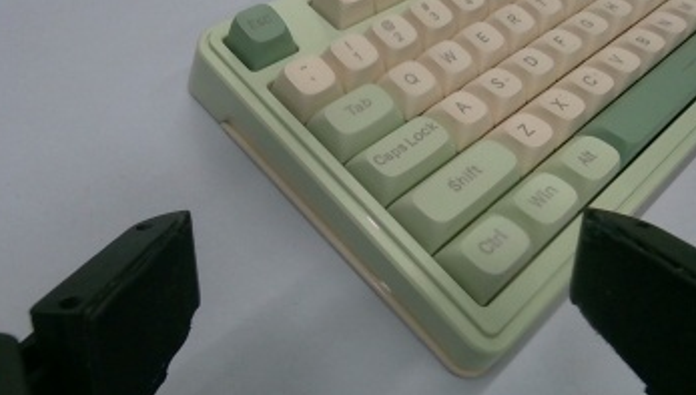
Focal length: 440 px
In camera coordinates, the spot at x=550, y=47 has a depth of 163 mm.
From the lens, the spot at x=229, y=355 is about 122 mm away.
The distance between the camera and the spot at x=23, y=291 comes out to 128 mm.
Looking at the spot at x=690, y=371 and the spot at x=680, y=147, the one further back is the spot at x=680, y=147.
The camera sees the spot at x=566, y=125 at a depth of 142 mm.
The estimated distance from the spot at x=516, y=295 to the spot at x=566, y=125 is 63 mm.
